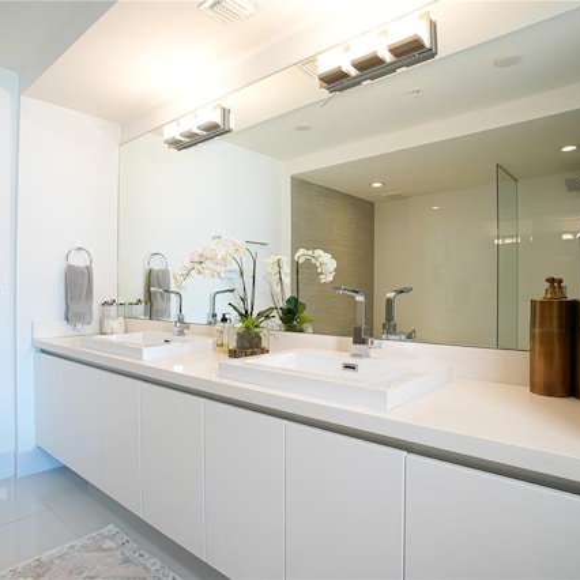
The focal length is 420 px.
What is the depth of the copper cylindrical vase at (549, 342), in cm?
112.5
